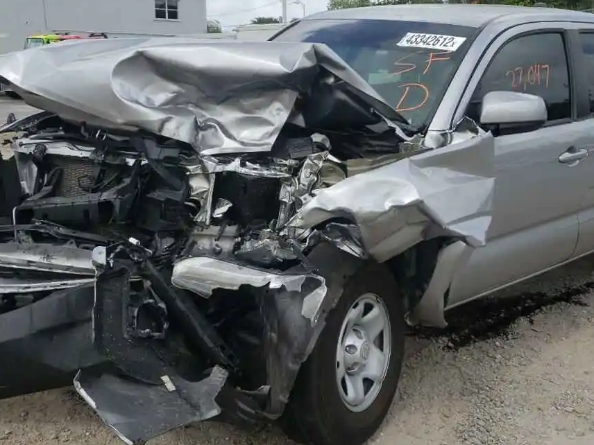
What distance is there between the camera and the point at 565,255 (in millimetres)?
4433

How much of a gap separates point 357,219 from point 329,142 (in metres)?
0.62

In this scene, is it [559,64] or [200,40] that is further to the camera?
[559,64]

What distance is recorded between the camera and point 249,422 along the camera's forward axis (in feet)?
9.56

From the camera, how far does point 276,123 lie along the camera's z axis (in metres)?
3.07

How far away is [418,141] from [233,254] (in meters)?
1.00

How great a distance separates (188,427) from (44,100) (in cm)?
161

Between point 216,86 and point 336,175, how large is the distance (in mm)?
642

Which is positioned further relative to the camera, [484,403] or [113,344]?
[484,403]

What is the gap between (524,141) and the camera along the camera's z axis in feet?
12.5

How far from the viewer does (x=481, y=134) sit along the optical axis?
3346 millimetres

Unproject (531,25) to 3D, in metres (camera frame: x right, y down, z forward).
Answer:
(1.31, -1.10, 4.12)

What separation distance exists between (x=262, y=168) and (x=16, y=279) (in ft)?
3.93

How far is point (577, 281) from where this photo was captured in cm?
573

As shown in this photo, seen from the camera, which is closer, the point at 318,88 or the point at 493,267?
the point at 318,88

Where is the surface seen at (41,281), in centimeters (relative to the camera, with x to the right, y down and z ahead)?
(-107, 25, 317)

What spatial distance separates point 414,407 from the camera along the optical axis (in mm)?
3703

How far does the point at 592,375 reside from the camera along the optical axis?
4096mm

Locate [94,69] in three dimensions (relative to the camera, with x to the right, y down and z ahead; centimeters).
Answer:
(-85, -64, 316)

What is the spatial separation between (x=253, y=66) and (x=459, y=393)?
2009 millimetres

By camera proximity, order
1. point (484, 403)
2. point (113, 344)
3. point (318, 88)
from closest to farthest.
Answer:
1. point (113, 344)
2. point (318, 88)
3. point (484, 403)

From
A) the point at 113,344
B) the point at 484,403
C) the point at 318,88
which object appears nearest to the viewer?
the point at 113,344

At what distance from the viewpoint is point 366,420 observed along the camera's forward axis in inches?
129
